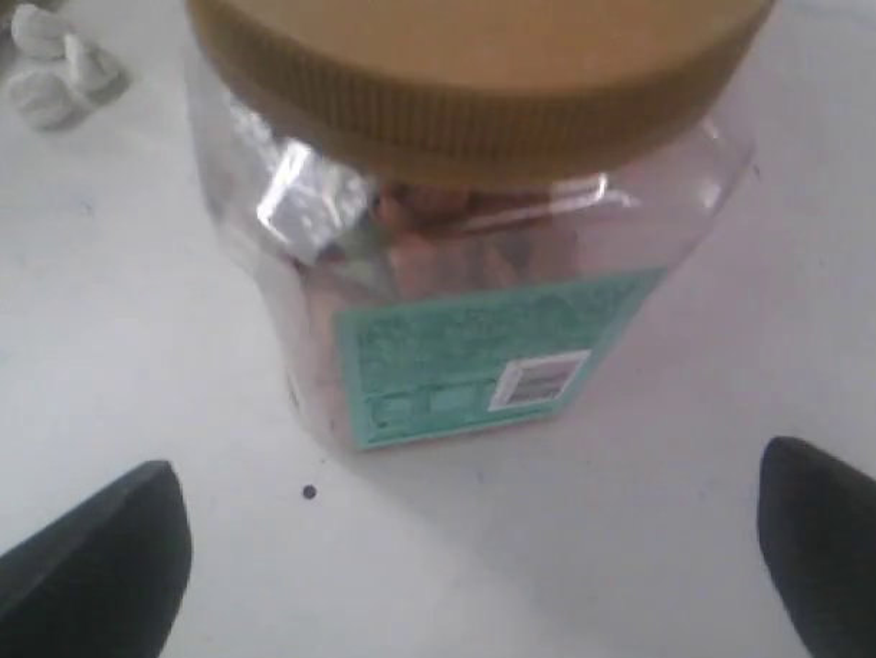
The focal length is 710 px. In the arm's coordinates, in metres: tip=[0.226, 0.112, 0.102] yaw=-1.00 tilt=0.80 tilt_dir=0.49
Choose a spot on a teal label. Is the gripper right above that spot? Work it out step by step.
Teal label: at (478, 360)
Going straight down, the gripper lands at: (428, 573)
Gap right in the picture ≈ 0.003 m
Gap up in the picture ≈ 0.035 m
Picture right, in the arm's axes = (cos(yaw), sin(yaw)) = (cos(-1.00), sin(-1.00)) = (0.540, -0.841)
Picture up, in the arm's axes = (-sin(yaw), cos(yaw)) = (0.841, 0.540)
Move = gap right × picture right + gap up × picture up = 0.003 × (0.540, -0.841) + 0.035 × (0.841, 0.540) = (0.031, 0.016) m
Target = tip + move = (0.226, 0.112) + (0.031, 0.016) = (0.257, 0.128) m
Distance to move = √(0.031² + 0.016²) = 0.035 m
Lined up (within 0.02 m)? 0.035 ≥ 0.02, so no
